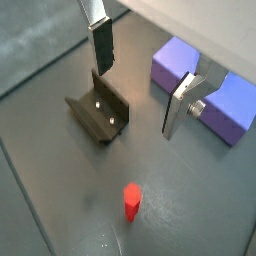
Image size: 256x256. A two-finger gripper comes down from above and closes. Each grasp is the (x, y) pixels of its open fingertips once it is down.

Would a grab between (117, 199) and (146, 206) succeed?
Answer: Yes

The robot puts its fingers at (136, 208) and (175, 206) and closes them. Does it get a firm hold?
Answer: No

